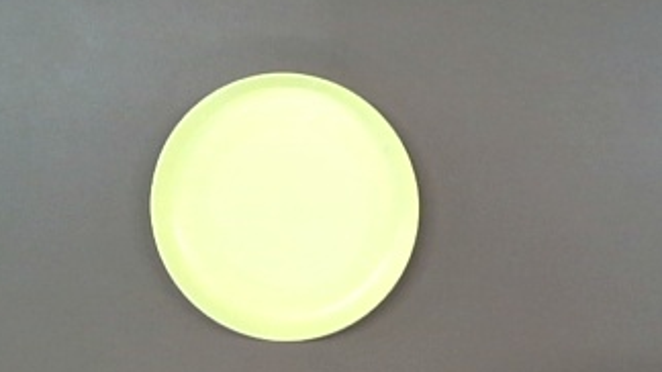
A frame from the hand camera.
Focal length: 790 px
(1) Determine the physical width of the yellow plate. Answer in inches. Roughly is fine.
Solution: 7
